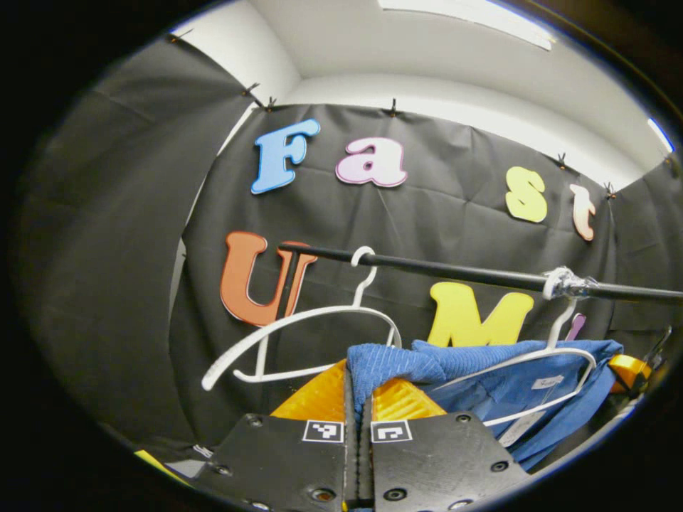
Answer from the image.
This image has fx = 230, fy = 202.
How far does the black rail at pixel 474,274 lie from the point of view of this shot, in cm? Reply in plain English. Looking through the camera, the black rail at pixel 474,274 is about 18.5 centimetres away.
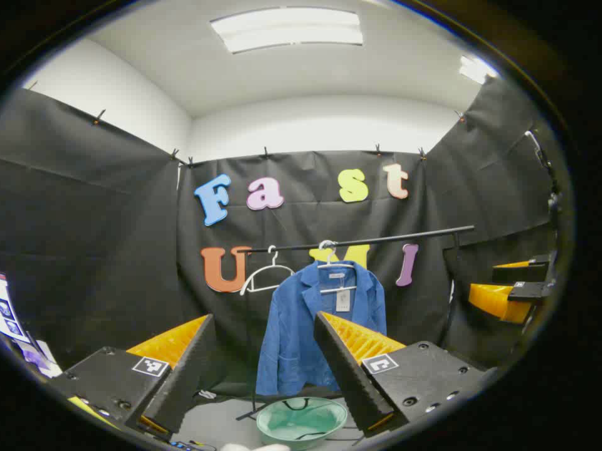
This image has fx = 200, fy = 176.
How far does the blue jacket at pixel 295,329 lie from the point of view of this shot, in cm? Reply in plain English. Looking through the camera, the blue jacket at pixel 295,329 is about 52.2 centimetres away.
